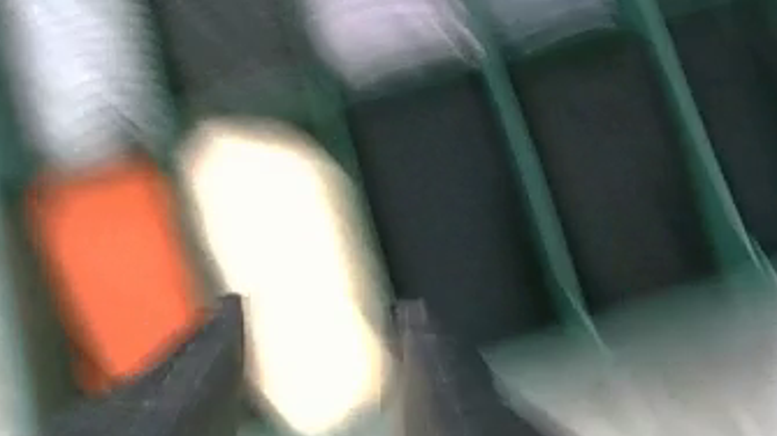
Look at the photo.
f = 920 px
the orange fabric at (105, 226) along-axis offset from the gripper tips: 117mm
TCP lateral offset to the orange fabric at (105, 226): left: 82mm
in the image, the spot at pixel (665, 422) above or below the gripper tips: below
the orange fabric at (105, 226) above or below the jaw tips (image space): above
